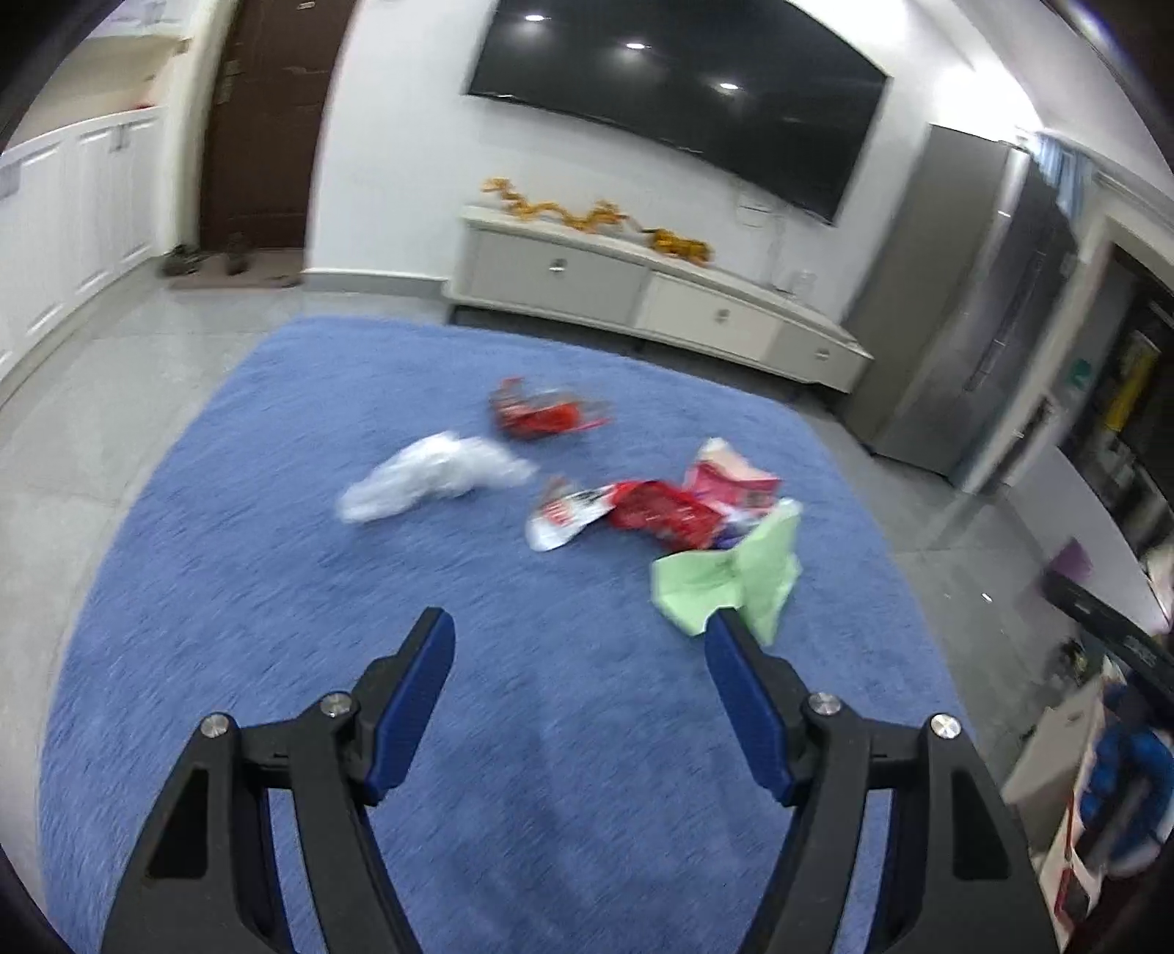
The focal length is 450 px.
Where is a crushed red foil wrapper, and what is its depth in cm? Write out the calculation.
Pixel: (542, 415)
Edges: (539, 438), (552, 392)
Size in pixels = √((552 - 539)² + (438 - 392)²) = 48 px
Physical size ≈ 3.2 cm
Distance from the camera = focal length × physical size / size in pixels = 450 × 3.2 / 48 = 30.0 cm
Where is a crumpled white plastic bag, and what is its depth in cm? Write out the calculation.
Pixel: (432, 478)
Edges: (423, 438), (437, 497)
Size in pixels = √((437 - 423)² + (497 - 438)²) = 61 px
Physical size ≈ 3.4 cm
Distance from the camera = focal length × physical size / size in pixels = 450 × 3.4 / 61 = 25.1 cm
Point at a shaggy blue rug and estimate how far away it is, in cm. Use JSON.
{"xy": [293, 588], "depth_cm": 18.2}
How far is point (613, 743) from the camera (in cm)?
17.6
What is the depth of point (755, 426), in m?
0.431
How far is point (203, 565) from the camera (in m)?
0.169
